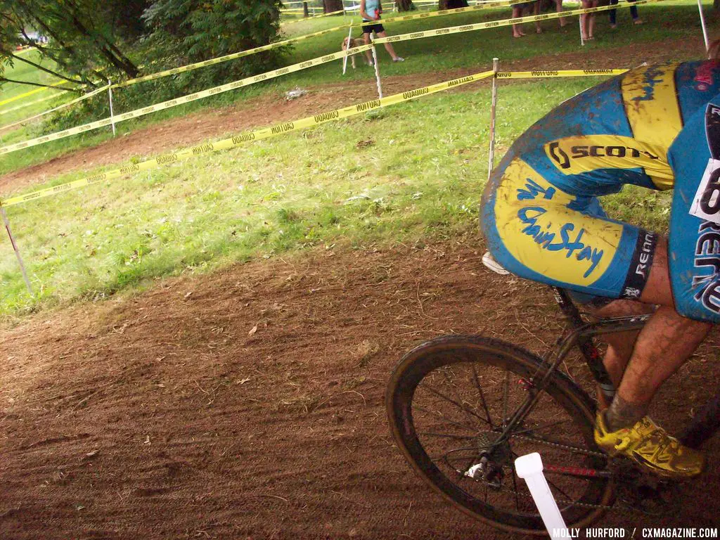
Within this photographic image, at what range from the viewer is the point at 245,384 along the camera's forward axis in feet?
13.6

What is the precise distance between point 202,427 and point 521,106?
24.2ft

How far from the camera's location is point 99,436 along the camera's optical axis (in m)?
3.87

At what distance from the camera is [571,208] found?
6.95 ft

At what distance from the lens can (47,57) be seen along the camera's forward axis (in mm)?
15023

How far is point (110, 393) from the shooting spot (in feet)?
14.3

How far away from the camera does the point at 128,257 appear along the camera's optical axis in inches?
266

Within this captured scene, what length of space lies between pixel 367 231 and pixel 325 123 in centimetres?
503

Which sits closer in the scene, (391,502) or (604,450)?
(604,450)

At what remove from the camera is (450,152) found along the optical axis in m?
8.03

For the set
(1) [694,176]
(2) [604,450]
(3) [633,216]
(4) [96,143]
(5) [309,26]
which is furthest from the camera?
(5) [309,26]

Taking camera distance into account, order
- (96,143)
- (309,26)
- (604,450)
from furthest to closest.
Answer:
(309,26) > (96,143) > (604,450)

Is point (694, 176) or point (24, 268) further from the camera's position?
point (24, 268)

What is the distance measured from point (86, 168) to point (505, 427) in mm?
11352

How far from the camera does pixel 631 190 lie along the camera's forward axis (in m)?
5.87

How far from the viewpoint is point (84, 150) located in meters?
13.3

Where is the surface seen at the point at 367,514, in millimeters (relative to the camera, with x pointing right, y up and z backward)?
(36, -1187, -2922)

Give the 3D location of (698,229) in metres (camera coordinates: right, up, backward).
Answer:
(0.99, 0.12, -1.76)

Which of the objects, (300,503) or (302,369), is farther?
(302,369)

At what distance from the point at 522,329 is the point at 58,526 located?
302 cm

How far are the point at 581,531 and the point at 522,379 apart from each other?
0.79 metres

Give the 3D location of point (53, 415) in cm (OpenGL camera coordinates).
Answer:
(-215, -102, -422)

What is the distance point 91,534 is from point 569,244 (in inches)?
109
